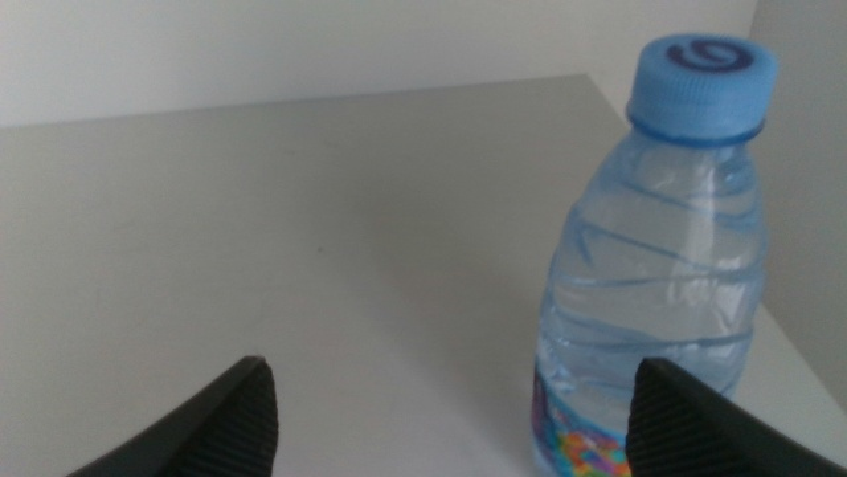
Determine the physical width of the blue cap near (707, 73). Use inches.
1.2 in
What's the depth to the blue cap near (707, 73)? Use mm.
141 mm
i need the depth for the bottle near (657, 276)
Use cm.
16.4 cm
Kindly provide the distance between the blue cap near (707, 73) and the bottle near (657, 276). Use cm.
5.4 cm
